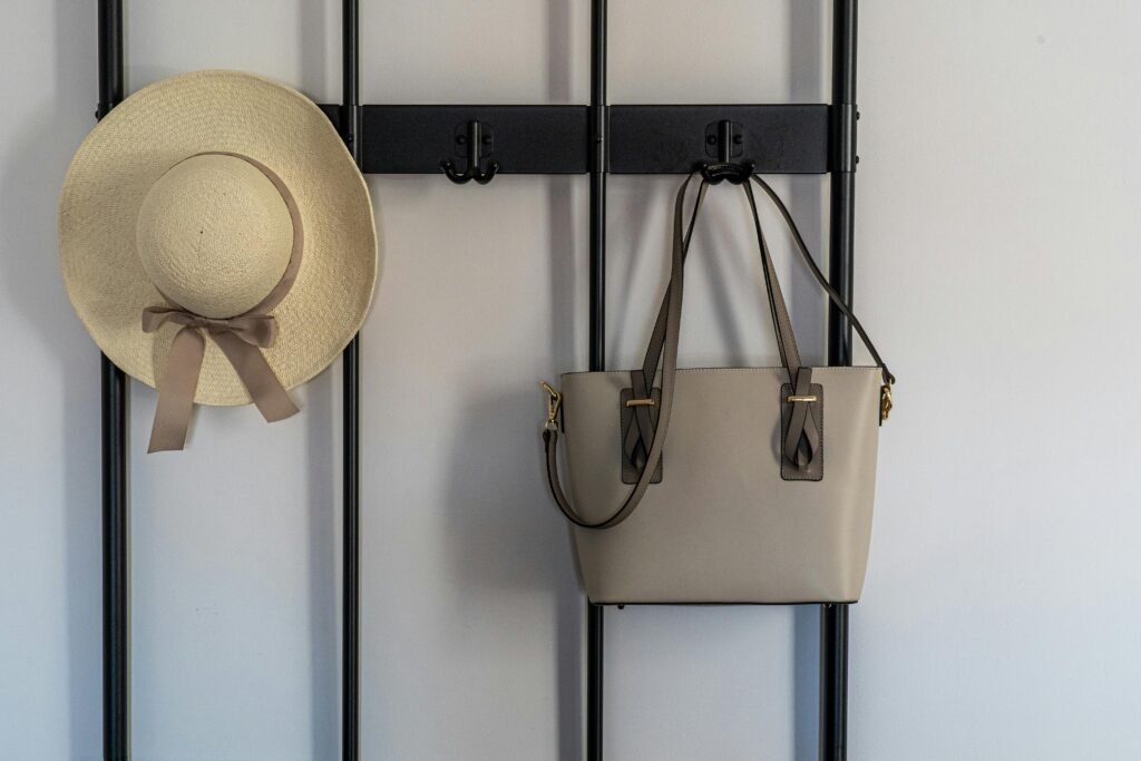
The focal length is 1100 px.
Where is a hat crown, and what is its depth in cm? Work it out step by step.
Pixel: (215, 235)
Opposite edges: (194, 156), (234, 315)
Size in pixels = √((234 − 194)² + (315 − 156)²) = 164 px
Physical size ≈ 17.3 cm
Depth = focal length × physical size / size in pixels = 1100 × 17.3 / 164 = 116.0 cm
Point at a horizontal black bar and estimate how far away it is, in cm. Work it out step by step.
Pixel: (572, 138)
Opposite edges: (322, 107), (828, 138)
Size in pixels = √((828 − 322)² + (138 − 107)²) = 507 px
Physical size ≈ 57.9 cm
Depth = focal length × physical size / size in pixels = 1100 × 57.9 / 507 = 125.6 cm
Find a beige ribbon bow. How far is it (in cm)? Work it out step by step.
Pixel: (189, 366)
Opposite edges: (158, 393), (276, 335)
Size in pixels = √((276 − 158)² + (393 − 335)²) = 131 px
Physical size ≈ 14.9 cm
Depth = focal length × physical size / size in pixels = 1100 × 14.9 / 131 = 125.1 cm
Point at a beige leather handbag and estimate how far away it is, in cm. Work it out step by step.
Pixel: (721, 461)
Opposite edges: (584, 577), (868, 341)
Size in pixels = √((868 − 584)² + (577 − 341)²) = 369 px
Physical size ≈ 39.3 cm
Depth = focal length × physical size / size in pixels = 1100 × 39.3 / 369 = 117.2 cm
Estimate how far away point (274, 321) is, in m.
1.226
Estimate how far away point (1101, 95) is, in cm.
126.5
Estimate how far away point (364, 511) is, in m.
1.318
